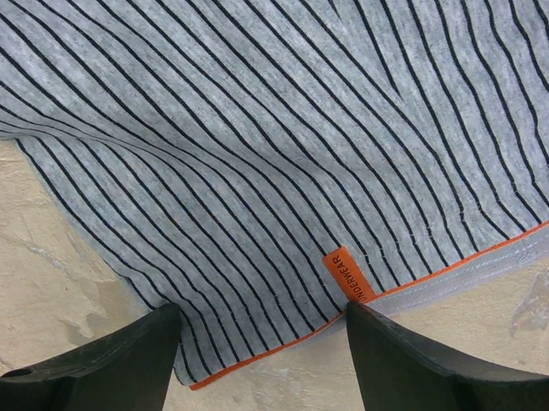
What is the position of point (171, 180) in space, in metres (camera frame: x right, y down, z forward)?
(-0.036, -0.009, 0.130)

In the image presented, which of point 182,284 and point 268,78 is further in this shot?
point 182,284

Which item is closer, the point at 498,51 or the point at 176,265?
the point at 498,51

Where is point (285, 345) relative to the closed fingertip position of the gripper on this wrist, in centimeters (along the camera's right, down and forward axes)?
(1.0, 2.0, 0.8)

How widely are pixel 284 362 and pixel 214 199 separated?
0.267 ft

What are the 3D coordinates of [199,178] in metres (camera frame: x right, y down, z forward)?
(-0.026, -0.009, 0.130)

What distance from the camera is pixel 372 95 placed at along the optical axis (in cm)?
12.0

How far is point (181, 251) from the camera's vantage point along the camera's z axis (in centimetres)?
13.8

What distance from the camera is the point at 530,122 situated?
0.413 ft

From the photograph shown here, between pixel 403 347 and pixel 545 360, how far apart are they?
124 mm

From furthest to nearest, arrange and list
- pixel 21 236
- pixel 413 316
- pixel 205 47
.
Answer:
pixel 413 316, pixel 21 236, pixel 205 47

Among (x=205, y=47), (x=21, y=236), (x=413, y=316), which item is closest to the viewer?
(x=205, y=47)

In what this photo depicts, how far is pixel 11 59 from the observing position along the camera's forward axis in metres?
0.11

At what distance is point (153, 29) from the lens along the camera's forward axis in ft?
0.36

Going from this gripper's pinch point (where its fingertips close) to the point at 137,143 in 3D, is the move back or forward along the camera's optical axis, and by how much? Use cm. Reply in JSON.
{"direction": "back", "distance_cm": 2.3}

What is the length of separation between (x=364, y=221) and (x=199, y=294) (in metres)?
0.07

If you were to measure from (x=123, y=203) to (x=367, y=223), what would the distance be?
3.47 inches

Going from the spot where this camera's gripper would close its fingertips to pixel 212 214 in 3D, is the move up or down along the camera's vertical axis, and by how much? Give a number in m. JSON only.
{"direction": "up", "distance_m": 0.035}

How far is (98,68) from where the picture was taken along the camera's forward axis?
11.1 centimetres

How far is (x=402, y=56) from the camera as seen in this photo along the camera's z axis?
116 millimetres

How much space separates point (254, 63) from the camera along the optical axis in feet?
0.38

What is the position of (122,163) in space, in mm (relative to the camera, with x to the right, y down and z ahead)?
(-52, -15, 127)

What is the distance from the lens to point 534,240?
0.14 m

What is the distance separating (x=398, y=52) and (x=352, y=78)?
15mm

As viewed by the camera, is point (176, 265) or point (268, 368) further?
point (268, 368)

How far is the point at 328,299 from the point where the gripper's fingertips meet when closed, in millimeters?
27

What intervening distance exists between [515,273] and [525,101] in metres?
0.07
